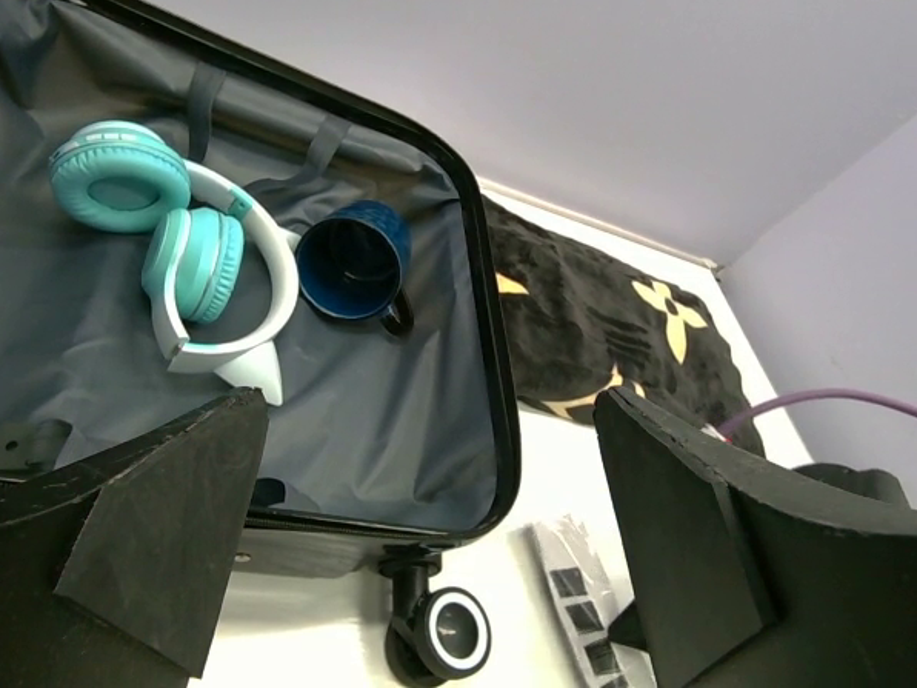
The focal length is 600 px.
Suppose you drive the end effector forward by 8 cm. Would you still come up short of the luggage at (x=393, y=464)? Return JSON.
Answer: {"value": true}
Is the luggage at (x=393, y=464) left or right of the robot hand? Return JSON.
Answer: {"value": "left"}
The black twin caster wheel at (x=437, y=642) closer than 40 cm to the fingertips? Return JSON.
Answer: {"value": true}
